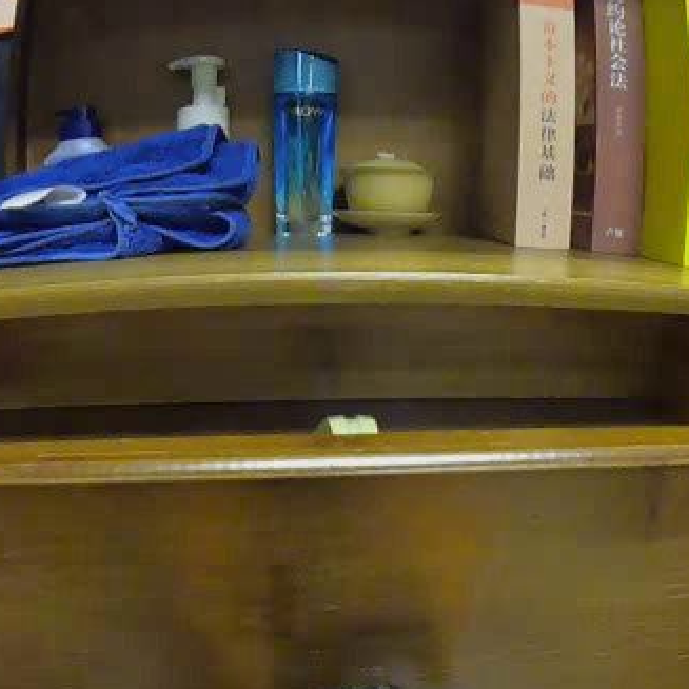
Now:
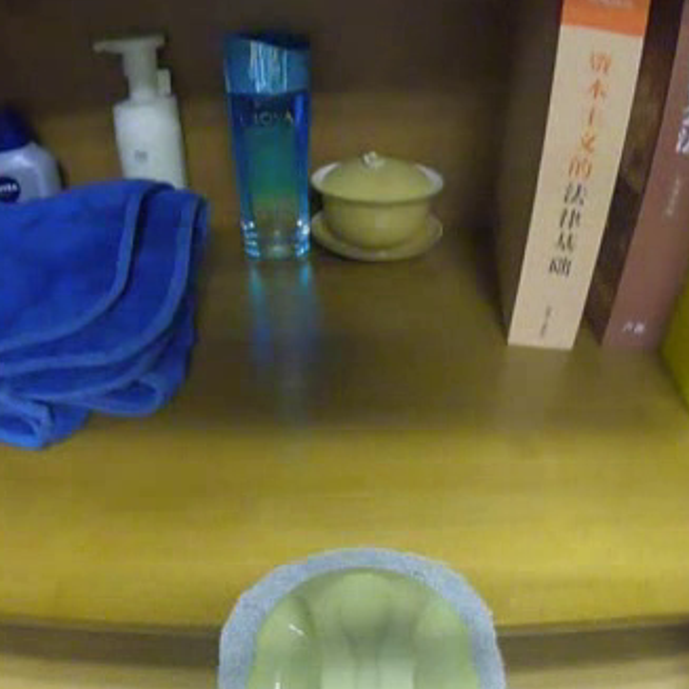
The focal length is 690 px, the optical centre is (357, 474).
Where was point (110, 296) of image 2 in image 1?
[195, 162]
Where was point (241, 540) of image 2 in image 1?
[326, 266]
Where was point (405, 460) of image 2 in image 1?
[457, 258]
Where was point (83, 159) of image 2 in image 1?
hidden
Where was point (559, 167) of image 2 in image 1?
[533, 98]
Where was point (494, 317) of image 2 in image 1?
[497, 243]
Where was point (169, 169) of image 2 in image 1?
hidden
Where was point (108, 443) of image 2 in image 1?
[183, 256]
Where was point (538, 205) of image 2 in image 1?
[522, 132]
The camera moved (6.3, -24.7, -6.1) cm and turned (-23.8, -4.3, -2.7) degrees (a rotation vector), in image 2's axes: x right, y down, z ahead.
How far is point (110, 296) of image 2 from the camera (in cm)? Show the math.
Same point in image 1: (195, 162)
Lens distortion: too large to triangulate
Depth ≈ 31.1 cm
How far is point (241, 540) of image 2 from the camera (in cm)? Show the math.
Same point in image 1: (326, 266)
Lens distortion: too large to triangulate
Depth ≈ 28.6 cm
